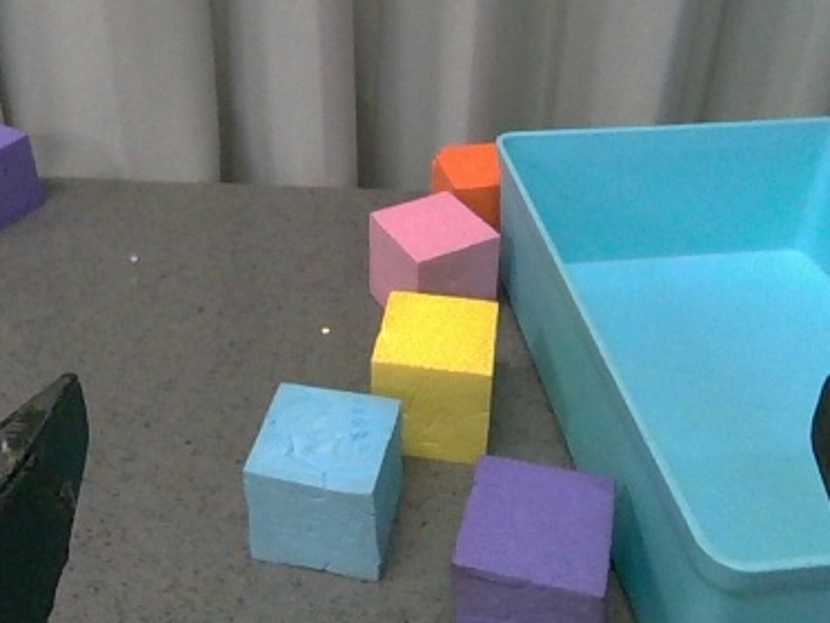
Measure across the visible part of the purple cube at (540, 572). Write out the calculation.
Actual size ≈ 5.7 cm
Edges: (452, 564), (607, 579)
Size in the image = √((607 − 452)² + (579 − 564)²) = 156 px
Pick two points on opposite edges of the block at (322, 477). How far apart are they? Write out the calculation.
Actual size ≈ 7.8 cm
Edges: (306, 566), (338, 393)
Size in the image = √((338 − 306)² + (566 − 393)²) = 176 px
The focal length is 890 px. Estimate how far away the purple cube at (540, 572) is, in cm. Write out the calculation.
Depth = focal length × actual size ÷ size in the image = 890 × 5.7 ÷ 156 = 32.5 cm
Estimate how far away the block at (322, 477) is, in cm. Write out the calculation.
Depth = focal length × actual size ÷ size in the image = 890 × 7.8 ÷ 176 = 39.4 cm
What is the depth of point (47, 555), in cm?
8.8
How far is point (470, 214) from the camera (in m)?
0.550
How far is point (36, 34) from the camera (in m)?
0.679
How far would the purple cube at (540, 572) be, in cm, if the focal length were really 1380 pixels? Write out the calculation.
Depth = focal length × actual size ÷ size in the image = 1380 × 5.7 ÷ 156 = 50.4 cm
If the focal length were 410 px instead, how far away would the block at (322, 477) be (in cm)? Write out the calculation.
Depth = focal length × actual size ÷ size in the image = 410 × 7.8 ÷ 176 = 18.2 cm
